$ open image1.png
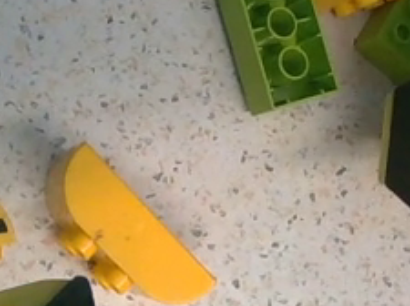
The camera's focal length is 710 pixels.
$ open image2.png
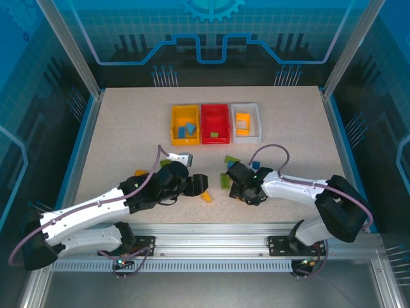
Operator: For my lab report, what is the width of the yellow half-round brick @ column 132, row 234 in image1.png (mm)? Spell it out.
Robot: Twenty-seven millimetres.
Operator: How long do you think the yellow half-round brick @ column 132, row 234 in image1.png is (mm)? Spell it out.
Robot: Fifty-nine millimetres.
